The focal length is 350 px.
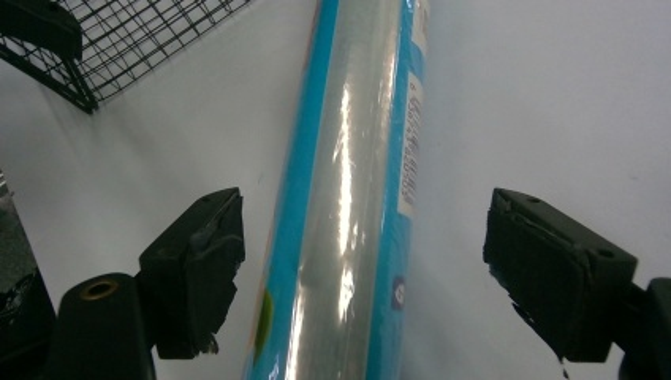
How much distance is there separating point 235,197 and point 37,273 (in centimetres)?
19.6

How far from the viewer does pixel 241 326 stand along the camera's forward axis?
0.567 feet

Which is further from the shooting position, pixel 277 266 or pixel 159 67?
pixel 159 67

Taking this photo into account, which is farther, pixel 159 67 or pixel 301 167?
pixel 159 67

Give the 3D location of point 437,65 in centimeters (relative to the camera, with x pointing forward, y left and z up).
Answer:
(19.7, -5.9, 7.1)

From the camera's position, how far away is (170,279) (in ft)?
0.213

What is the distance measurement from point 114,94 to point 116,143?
36 millimetres

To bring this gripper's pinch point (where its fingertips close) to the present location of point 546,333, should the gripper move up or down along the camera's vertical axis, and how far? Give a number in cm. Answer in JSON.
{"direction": "down", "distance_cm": 2.4}

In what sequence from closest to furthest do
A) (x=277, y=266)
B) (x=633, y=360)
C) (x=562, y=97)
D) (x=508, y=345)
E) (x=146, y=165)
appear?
(x=633, y=360)
(x=277, y=266)
(x=508, y=345)
(x=562, y=97)
(x=146, y=165)

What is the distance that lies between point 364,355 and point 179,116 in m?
0.179

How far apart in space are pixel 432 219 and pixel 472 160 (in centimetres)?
3.8

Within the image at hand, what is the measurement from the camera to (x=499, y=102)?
0.609 ft

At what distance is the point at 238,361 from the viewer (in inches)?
6.64

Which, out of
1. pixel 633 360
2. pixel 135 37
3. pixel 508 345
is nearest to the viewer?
pixel 633 360

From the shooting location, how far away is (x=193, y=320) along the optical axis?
0.224 ft

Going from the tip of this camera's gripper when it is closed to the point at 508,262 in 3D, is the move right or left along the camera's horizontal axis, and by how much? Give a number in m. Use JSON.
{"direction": "right", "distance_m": 0.034}

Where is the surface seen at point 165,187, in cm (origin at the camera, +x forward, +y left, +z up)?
(20.1, 9.9, 0.1)

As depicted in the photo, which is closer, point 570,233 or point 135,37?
point 570,233

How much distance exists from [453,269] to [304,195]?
3.39 inches

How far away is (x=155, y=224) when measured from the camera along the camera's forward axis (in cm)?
19.5

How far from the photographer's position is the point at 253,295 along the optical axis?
0.579ft

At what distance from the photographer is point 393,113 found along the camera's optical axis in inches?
5.35

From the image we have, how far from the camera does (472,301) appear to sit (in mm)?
160

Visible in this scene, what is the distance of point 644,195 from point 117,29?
32.3 cm

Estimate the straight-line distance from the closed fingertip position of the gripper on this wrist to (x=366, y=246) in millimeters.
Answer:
15

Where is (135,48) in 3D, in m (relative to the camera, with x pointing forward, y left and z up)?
(0.233, 0.136, 0.096)

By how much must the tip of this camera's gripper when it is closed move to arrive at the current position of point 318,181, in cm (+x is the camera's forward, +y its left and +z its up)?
(1.4, 1.5, 1.0)
